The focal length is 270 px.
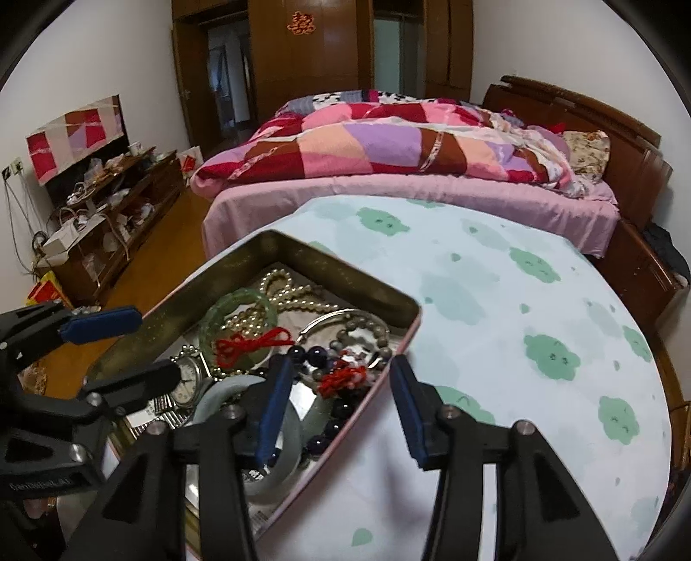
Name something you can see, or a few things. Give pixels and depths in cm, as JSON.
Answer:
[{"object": "bed", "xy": [410, 185], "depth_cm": 74.7}]

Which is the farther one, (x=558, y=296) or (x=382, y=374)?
(x=558, y=296)

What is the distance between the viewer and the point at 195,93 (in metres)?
2.245

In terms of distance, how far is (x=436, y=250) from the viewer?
0.869 ft

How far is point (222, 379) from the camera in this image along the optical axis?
154mm

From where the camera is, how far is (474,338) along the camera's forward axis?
0.194 meters

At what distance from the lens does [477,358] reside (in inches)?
7.16

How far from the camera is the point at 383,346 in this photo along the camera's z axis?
0.171 m

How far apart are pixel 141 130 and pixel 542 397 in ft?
9.534

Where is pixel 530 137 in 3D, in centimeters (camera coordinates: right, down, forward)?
(99.7, -80.8, 90.5)

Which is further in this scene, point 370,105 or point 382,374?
point 370,105

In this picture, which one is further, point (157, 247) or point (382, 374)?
point (157, 247)

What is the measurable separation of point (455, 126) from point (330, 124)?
0.549m

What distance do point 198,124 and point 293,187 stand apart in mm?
3054

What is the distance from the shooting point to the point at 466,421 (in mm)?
68

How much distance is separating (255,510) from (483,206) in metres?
0.952

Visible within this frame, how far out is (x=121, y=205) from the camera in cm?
116.2

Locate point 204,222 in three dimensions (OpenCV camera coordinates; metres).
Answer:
(-0.435, -0.238, 0.765)
